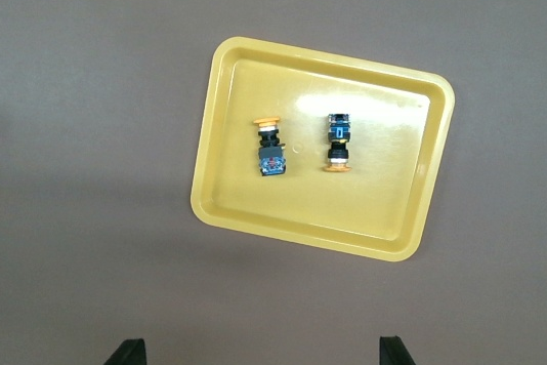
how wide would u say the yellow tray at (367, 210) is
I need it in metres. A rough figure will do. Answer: 0.33 metres.
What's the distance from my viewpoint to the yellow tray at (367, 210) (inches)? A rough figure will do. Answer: 23 inches.
